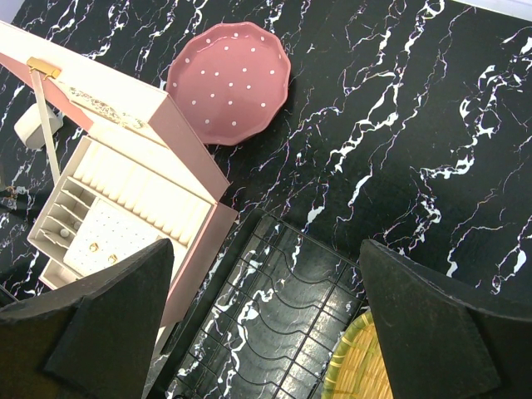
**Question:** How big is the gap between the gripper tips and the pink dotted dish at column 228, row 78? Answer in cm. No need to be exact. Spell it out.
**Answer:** forty centimetres

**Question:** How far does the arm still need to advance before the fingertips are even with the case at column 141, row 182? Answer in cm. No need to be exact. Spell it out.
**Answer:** twenty-two centimetres

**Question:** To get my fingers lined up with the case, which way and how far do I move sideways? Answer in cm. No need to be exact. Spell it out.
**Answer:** left: seventeen centimetres

